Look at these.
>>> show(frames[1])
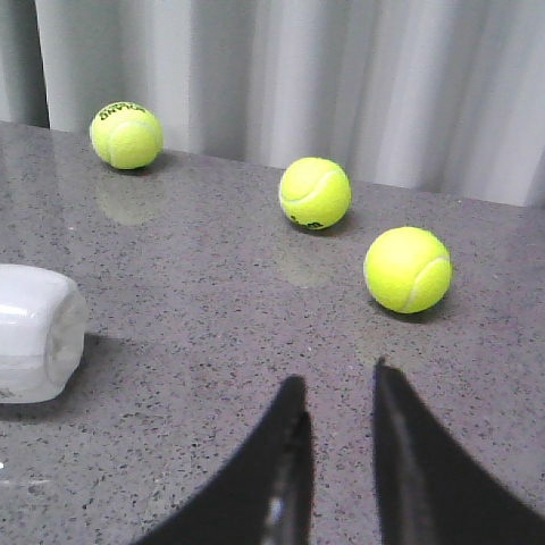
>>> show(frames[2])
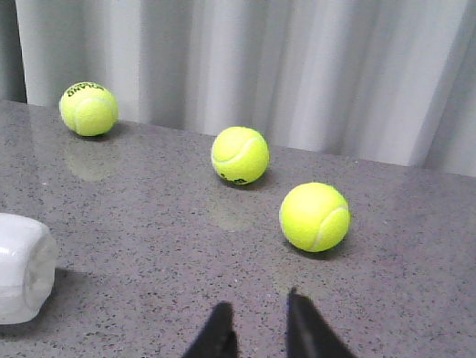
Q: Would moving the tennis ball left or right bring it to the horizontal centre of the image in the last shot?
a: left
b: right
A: a
